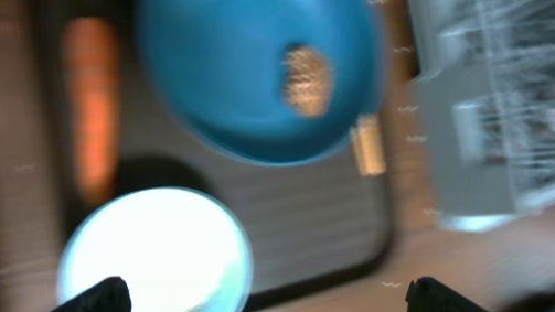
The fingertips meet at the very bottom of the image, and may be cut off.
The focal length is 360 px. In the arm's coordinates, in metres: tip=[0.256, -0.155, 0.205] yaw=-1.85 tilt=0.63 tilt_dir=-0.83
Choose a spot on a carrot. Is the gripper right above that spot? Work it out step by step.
Carrot: at (91, 52)
Going straight down, the gripper lands at: (181, 230)
Gap right in the picture ≈ -0.067 m
Gap up in the picture ≈ 0.128 m
Picture right, in the arm's axes = (cos(yaw), sin(yaw)) = (cos(-1.85), sin(-1.85)) = (-0.276, -0.961)
Picture up, in the arm's axes = (-sin(yaw), cos(yaw)) = (0.961, -0.276)
Move = gap right · picture right + gap up · picture up = -0.067 · (-0.276, -0.961) + 0.128 · (0.961, -0.276) = (0.141, 0.029) m
New position = tip + move = (0.256, -0.155) + (0.141, 0.029) = (0.397, -0.126) m
Distance to move = √(0.141² + 0.029²) = 0.144 m
Lined up (within 0.02 m)? 0.144 ≥ 0.02, so no
